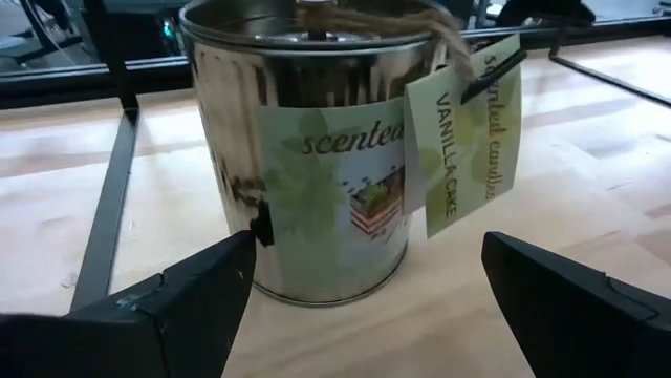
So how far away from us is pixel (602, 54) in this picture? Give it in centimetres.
around 40.5 cm
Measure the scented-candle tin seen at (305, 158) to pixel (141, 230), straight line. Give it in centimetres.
around 11.2 cm
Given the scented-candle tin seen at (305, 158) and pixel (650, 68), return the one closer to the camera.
the scented-candle tin seen at (305, 158)
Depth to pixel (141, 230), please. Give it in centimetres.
around 16.1 cm
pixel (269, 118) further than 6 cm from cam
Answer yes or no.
yes
